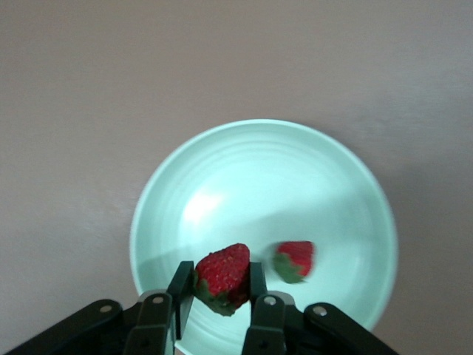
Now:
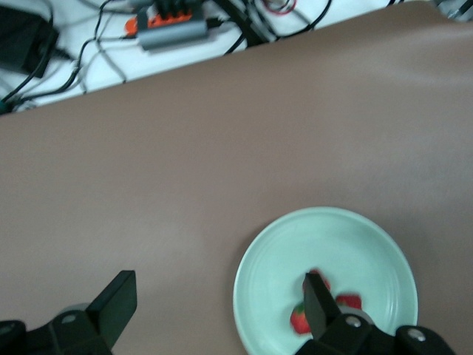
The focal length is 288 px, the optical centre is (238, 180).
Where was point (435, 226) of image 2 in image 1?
[424, 137]
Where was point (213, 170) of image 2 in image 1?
[97, 83]
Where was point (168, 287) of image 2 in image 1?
[54, 253]
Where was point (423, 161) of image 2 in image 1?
[408, 39]
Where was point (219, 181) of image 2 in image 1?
[108, 98]
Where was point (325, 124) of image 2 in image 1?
out of view
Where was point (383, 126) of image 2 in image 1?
out of view
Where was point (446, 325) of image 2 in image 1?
[434, 272]
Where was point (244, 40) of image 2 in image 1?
out of view
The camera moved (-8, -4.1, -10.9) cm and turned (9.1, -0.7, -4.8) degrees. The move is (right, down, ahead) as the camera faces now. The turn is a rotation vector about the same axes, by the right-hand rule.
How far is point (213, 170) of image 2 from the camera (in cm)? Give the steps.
Same point in image 1: (97, 83)
Lens distortion: small
Without the rotation = (97, 83) rotated by (-9.1, 0.7, 4.8) degrees = (113, 121)
Disparity in x = 113 − 213 = -100 px
Pixels from centre = 113 − 238 = -125 px
Depth = (focal length × move right − pixels from centre × move ahead) / disparity = (288 × (-8) − (-125) × (-10.9)) / (-100) = (-2304 − 1362.5) / (-100) = -3666.5 / (-100) = 36.7 cm
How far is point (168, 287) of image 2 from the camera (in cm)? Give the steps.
Same point in image 1: (54, 253)
Lens distortion: small
Without the rotation = (54, 253) rotated by (-9.1, 0.7, 4.8) degrees = (42, 287)
Disparity in x = 42 − 168 = -126 px
Pixels from centre = 42 − 238 = -196 px
Depth = (focal length × move right − pixels from centre × move ahead) / disparity = (288 × (-8) − (-196) × (-10.9)) / (-126) = (-2304 − 2136.4) / (-126) = -4440.4 / (-126) = 35.2 cm
